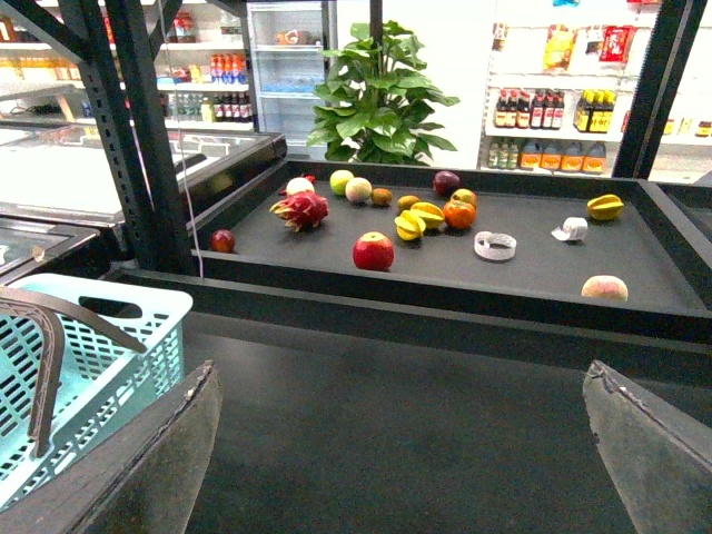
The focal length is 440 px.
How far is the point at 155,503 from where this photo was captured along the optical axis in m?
0.075

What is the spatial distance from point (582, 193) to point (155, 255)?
1214 mm

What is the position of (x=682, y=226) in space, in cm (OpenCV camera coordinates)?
(78.7, -11.1, 105.9)

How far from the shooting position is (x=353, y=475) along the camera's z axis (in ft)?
1.865

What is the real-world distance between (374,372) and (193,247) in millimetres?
533

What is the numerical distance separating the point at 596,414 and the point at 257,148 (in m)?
1.398

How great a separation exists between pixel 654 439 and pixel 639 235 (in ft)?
4.211

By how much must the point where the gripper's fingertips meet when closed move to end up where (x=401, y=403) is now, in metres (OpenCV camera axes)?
(0.060, 0.175, 0.567)

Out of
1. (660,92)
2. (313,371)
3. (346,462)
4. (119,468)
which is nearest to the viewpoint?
(119,468)

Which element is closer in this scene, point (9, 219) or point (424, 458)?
point (424, 458)

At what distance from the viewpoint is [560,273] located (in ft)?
3.254

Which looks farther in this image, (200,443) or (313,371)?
(313,371)

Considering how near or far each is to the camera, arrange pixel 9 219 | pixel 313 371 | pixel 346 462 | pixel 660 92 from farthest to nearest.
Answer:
pixel 660 92 > pixel 9 219 > pixel 313 371 > pixel 346 462

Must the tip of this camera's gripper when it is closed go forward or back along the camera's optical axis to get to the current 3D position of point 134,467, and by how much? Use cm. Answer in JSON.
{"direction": "back", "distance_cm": 3.0}

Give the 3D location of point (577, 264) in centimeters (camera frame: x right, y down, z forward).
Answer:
(51.5, -1.9, 102.5)

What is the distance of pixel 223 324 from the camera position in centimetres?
84.1

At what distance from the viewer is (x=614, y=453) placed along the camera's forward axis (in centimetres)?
8.7

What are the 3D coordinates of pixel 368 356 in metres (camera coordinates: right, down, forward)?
(0.021, 0.143, 0.755)

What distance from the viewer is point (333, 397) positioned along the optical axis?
2.221 ft

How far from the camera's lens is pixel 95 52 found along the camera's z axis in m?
0.695

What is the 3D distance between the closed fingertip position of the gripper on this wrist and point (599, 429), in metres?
0.045

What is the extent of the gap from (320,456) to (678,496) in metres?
0.568

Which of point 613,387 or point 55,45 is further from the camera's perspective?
point 55,45

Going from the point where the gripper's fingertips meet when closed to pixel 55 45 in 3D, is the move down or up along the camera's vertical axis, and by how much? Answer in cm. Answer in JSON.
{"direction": "up", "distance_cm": 36.2}

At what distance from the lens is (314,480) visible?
22.14 inches

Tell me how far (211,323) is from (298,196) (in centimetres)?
46.2

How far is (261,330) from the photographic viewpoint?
0.821 m
